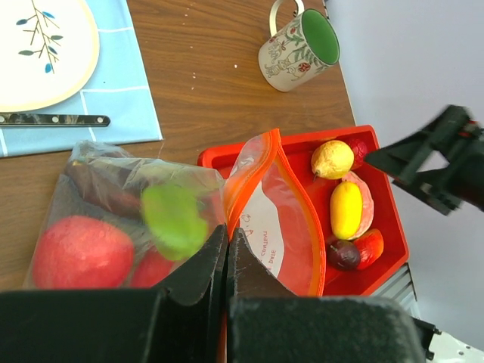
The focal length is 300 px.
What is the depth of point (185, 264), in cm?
9.5
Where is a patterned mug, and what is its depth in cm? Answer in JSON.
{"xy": [299, 51], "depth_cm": 48.1}
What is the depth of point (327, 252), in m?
0.544
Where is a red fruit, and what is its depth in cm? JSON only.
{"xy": [368, 243], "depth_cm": 58.2}
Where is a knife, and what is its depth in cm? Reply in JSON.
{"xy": [9, 120], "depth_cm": 29.0}
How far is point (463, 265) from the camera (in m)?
0.654
